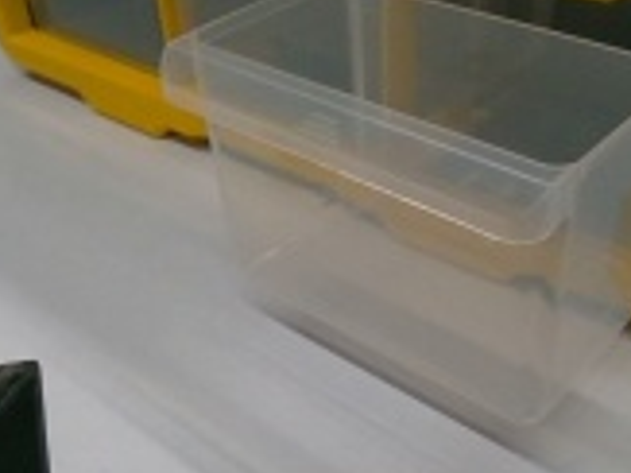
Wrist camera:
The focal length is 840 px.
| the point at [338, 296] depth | 24.3 centimeters |
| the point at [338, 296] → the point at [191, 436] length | 6.2 centimeters |
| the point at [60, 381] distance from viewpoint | 27.5 centimeters |
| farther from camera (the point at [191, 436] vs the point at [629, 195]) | the point at [191, 436] |
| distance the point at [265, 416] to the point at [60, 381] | 7.1 centimeters |
